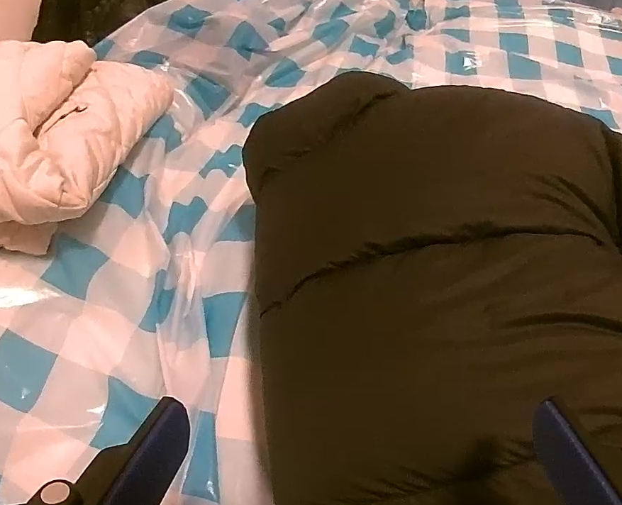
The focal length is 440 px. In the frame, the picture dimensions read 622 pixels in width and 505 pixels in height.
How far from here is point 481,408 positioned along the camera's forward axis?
13.8 centimetres

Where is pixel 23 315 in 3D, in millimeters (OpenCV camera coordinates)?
(-235, 45, 298)

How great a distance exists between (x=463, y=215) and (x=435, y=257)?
27 mm

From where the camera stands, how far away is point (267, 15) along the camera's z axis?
2.005 ft

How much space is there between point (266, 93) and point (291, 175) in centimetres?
36.7

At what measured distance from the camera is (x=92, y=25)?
1.774ft

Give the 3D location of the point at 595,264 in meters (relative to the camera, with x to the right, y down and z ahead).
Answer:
(0.132, 0.004, 0.174)

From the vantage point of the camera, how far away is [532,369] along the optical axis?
5.56 inches

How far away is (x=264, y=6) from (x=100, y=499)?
2.268 feet

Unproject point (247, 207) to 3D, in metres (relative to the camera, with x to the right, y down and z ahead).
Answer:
(-0.062, -0.043, 0.420)

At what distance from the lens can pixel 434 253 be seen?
0.622ft

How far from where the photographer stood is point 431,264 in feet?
0.61

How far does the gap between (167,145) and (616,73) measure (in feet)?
2.65

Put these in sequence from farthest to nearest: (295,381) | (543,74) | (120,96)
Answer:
(543,74), (120,96), (295,381)

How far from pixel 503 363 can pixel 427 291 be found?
46mm

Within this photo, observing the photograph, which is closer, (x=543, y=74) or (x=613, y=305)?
(x=613, y=305)

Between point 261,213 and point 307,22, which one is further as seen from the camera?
point 307,22

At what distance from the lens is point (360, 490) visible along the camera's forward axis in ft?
0.47

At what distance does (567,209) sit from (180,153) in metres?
0.42

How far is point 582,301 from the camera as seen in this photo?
15.8 cm

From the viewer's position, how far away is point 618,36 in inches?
27.54

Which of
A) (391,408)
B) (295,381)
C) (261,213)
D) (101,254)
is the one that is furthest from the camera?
(101,254)

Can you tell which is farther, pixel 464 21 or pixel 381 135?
pixel 464 21
